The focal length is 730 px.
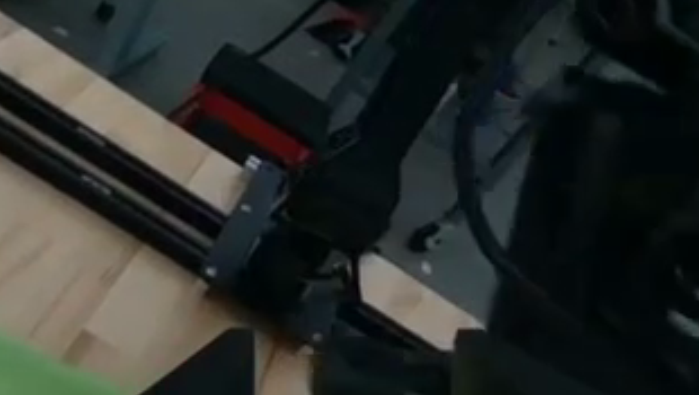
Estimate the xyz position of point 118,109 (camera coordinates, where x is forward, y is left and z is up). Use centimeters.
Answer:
(72.1, 23.2, 8.8)

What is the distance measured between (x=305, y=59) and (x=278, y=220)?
252.9cm

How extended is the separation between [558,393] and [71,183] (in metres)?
0.58

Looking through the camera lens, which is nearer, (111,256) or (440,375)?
(440,375)

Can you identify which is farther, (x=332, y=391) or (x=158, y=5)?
(x=158, y=5)

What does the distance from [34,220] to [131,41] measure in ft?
5.91

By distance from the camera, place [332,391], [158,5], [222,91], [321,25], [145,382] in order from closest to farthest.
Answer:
1. [332,391]
2. [145,382]
3. [222,91]
4. [158,5]
5. [321,25]

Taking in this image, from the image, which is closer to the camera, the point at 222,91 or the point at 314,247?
the point at 314,247

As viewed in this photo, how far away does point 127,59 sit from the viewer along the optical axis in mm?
2319

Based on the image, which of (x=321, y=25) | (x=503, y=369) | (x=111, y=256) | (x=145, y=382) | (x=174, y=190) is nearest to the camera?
(x=503, y=369)

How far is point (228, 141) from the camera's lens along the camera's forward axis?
6.463 feet

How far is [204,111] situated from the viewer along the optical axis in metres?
1.95

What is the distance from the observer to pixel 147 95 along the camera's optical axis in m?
2.26

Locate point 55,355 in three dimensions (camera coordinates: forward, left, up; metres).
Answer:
(0.482, 0.202, -0.108)

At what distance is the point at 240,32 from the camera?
294.7 cm

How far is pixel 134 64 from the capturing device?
2.34 metres

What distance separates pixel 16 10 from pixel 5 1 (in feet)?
0.17

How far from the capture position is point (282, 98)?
6.621 feet

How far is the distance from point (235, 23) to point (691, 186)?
2.89 m

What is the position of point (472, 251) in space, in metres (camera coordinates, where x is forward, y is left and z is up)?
(2.735, -0.448, -0.203)

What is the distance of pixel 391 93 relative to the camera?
52.7 cm

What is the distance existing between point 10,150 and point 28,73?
0.12 metres

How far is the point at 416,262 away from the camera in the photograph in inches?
96.56
